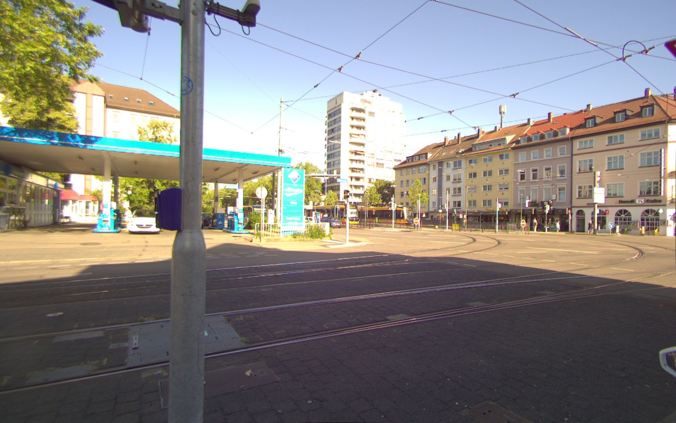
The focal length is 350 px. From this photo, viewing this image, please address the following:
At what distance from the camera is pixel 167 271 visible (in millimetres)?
7922

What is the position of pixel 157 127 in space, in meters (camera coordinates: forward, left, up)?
(50.16, 26.54, 12.04)

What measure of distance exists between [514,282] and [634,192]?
180 feet

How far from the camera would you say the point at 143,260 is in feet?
34.7

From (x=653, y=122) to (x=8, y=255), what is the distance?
6421 cm

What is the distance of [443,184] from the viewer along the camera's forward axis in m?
77.5

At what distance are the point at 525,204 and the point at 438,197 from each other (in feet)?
67.1

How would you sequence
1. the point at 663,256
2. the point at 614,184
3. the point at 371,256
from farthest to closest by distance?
the point at 614,184 > the point at 663,256 > the point at 371,256

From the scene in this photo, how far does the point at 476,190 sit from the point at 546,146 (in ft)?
49.9

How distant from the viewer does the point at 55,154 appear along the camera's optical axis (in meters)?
21.9

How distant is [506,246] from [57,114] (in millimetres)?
52918

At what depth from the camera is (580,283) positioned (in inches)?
290

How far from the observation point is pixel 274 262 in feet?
32.3

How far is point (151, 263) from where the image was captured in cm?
966

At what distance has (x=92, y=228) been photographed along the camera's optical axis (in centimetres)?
2081

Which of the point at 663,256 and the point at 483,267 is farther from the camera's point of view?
the point at 663,256

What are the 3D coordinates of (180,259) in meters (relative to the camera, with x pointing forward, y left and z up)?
(10.39, 4.81, -1.32)

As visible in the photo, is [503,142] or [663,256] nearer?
[663,256]

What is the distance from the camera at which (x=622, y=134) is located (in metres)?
49.0

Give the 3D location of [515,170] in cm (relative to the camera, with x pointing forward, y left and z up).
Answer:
(6286, -3168, 766)

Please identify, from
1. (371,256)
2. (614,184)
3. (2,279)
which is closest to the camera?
(2,279)

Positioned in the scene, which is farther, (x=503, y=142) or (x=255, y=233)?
(x=503, y=142)

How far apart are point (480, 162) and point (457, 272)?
66.9 m
